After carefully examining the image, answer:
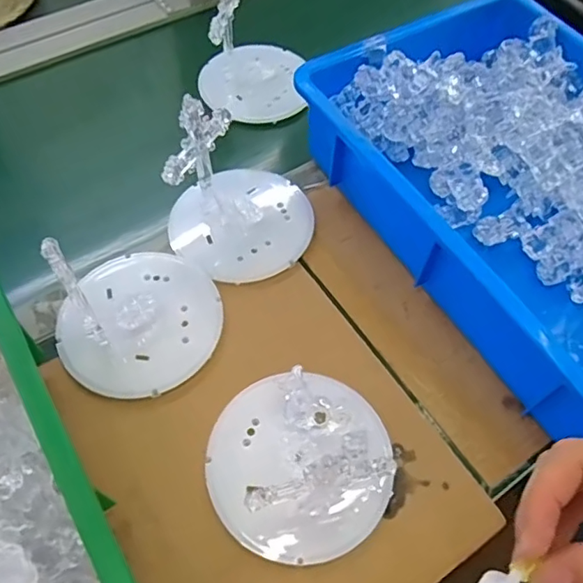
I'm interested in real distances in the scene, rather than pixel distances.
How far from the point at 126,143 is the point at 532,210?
793 millimetres

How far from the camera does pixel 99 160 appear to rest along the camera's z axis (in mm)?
1032

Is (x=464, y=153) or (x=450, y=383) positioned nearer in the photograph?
(x=450, y=383)

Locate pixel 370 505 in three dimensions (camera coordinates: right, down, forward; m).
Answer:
(0.054, 0.148, 0.372)

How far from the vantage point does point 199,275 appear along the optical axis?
463mm

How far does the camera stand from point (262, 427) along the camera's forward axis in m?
0.396

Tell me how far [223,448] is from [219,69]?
0.428 m

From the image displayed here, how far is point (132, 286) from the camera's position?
0.456 m

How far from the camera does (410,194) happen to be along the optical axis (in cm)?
41.1

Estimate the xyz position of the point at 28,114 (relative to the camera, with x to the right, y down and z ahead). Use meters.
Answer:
(-0.465, -0.314, 0.956)

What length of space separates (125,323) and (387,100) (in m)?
0.307

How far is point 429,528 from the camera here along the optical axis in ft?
1.212

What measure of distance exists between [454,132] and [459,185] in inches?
2.19

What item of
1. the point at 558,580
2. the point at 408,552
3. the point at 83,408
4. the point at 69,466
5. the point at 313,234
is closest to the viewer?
the point at 558,580

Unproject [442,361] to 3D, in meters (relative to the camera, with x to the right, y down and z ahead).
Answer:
(0.123, 0.057, 0.438)

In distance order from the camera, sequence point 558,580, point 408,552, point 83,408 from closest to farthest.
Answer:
point 558,580 → point 408,552 → point 83,408

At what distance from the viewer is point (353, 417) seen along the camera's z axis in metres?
0.395

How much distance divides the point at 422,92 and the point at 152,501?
0.422 metres

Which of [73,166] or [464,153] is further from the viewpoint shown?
[73,166]

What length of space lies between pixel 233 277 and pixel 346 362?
12.1 centimetres

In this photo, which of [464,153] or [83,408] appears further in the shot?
[464,153]

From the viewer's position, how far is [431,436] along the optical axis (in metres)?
0.404

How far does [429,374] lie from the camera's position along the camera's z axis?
432mm
